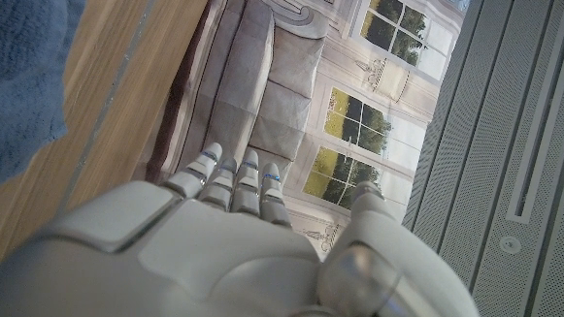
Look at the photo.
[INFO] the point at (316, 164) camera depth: 26.3 in
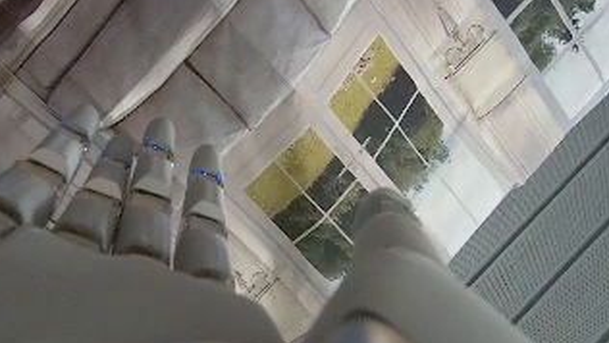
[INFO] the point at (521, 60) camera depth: 34.4 in
